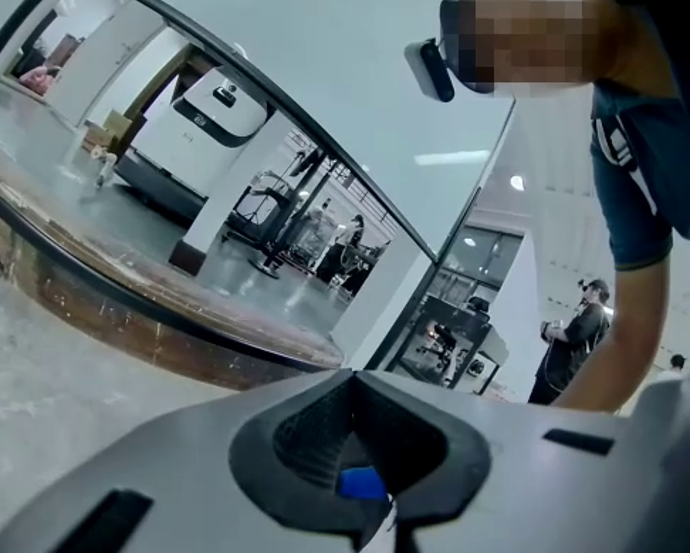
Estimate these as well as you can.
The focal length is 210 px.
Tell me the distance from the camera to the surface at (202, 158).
From the lens, the surface at (202, 158) is about 1.11 m away.

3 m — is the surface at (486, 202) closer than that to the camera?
no

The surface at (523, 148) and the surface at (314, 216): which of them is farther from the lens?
Seen from the camera, of the surface at (523, 148) and the surface at (314, 216) the further one is the surface at (314, 216).

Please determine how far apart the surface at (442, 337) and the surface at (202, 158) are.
The estimated distance from the surface at (202, 158) to the surface at (442, 337) is 3.18 m.

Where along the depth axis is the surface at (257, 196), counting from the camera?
The image puts the surface at (257, 196) at a depth of 2.90 m.

